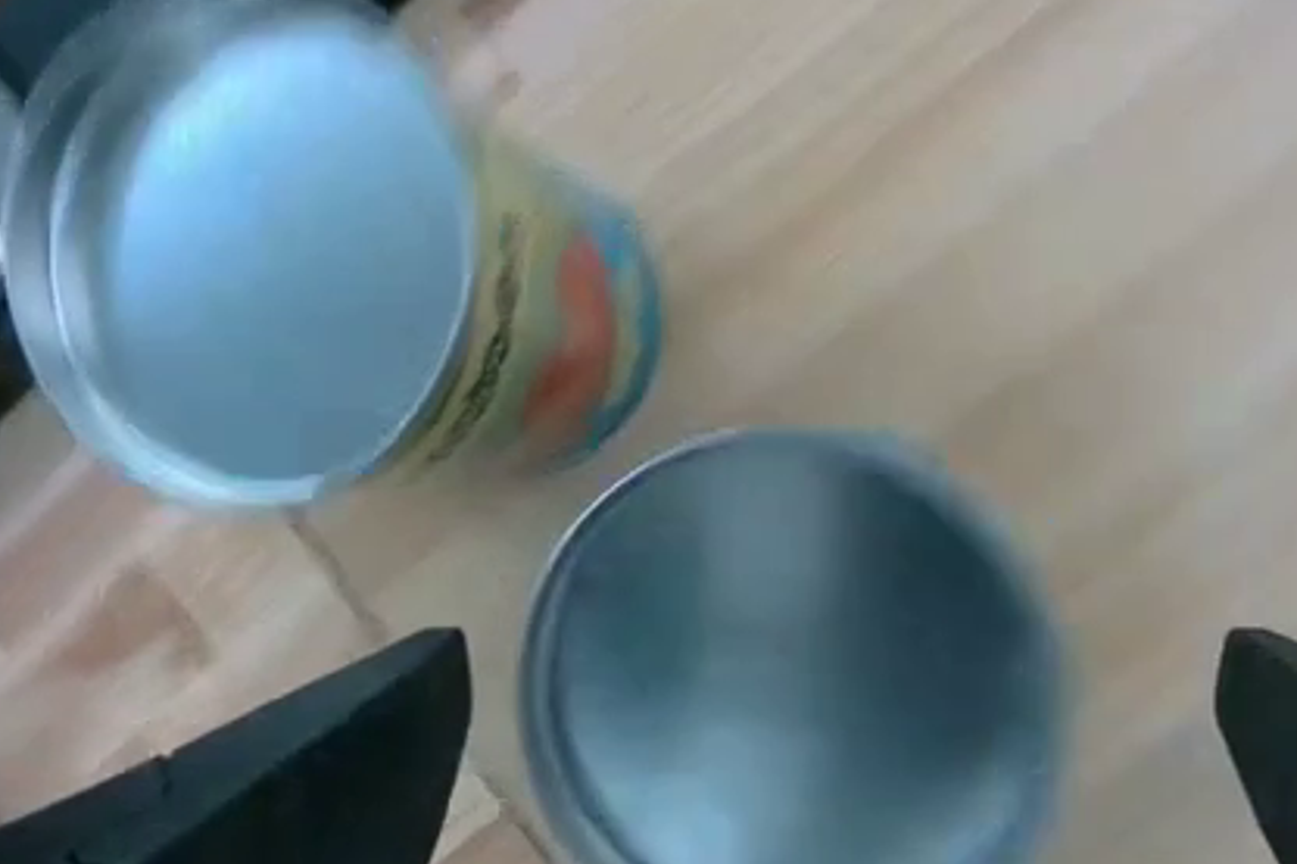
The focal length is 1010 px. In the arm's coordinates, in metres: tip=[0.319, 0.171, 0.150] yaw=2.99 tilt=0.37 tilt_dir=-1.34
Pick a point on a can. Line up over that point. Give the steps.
Can: at (787, 694)
Going straight down, the gripper lands at: (859, 648)
Offset right in the image ≈ -0.009 m
Offset up in the image ≈ -0.006 m
Image right, in the arm's axes = (cos(yaw), sin(yaw)) = (cos(2.99), sin(2.99)) = (-0.989, 0.151)
Image up, in the arm's axes = (-sin(yaw), cos(yaw)) = (-0.151, -0.989)
Move = offset right × image right + offset up × image up = -0.009 × (-0.989, 0.151) + (-0.006) × (-0.151, -0.989) = (0.010, 0.005) m
New position = tip + move = (0.319, 0.171) + (0.010, 0.005) = (0.329, 0.176) m
Distance to move = √(0.010² + 0.005²) = 0.011 m
Already lined up (within 0.02 m)? 0.011 < 0.02, so yes
